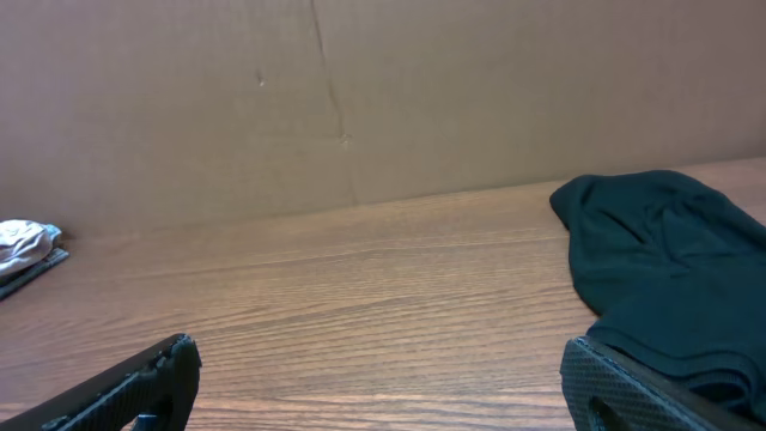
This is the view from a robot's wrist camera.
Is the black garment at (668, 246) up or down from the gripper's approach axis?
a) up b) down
b
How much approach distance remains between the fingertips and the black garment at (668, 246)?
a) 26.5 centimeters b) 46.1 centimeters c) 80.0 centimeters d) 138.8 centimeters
a
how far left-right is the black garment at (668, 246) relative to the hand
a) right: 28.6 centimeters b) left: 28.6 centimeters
a
